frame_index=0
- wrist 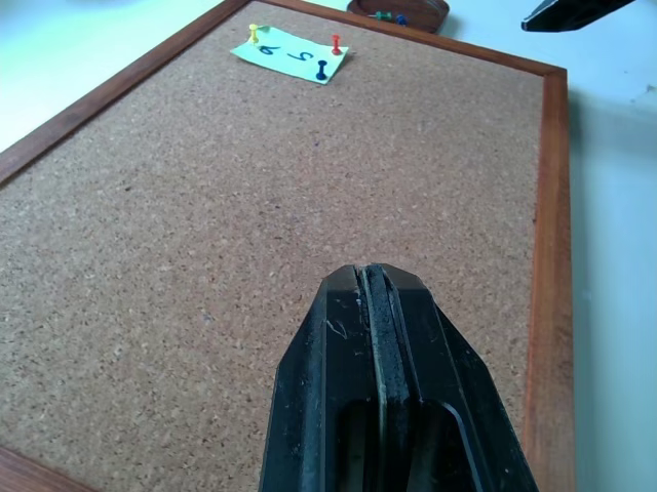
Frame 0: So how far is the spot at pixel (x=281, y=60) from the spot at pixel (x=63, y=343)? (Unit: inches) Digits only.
9.4
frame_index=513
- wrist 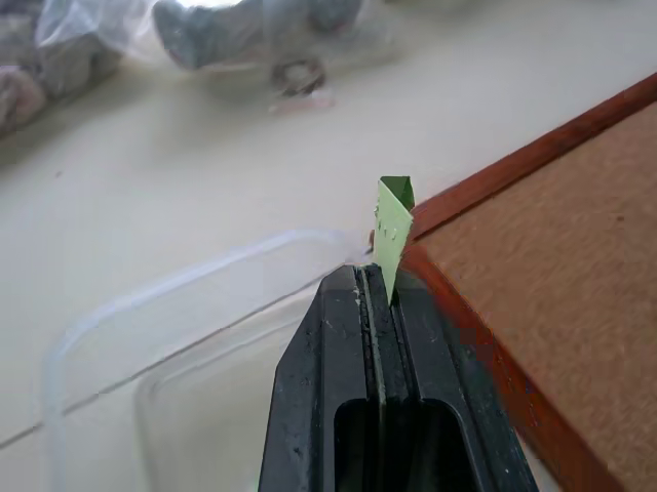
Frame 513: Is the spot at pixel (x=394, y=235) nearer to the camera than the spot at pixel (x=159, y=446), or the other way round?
spot at pixel (x=394, y=235)
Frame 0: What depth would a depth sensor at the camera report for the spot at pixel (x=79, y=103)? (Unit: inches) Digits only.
9.7
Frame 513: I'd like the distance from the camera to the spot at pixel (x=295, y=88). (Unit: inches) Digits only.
12.2
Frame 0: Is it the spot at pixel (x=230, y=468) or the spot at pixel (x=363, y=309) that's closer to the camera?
spot at pixel (x=363, y=309)
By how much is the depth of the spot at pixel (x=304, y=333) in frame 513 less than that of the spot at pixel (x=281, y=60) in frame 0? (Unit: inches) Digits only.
8.9
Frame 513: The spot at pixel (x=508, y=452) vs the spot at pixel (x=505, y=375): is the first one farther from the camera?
no
